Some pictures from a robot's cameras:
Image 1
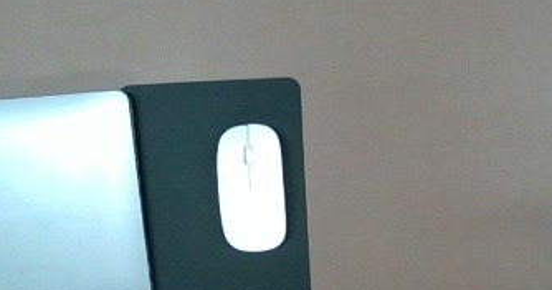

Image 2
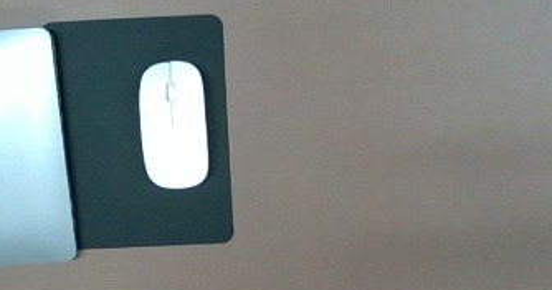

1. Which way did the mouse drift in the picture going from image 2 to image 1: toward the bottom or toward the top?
Toward the bottom.
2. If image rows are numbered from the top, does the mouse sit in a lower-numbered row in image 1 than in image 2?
No.
